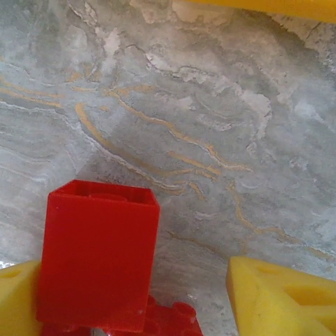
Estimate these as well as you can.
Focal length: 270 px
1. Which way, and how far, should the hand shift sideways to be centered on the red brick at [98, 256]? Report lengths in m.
Roughly 0.011 m to the left for the red brick at [98, 256].
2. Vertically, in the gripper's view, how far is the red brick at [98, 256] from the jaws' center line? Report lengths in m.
Around 0.019 m up, I think.
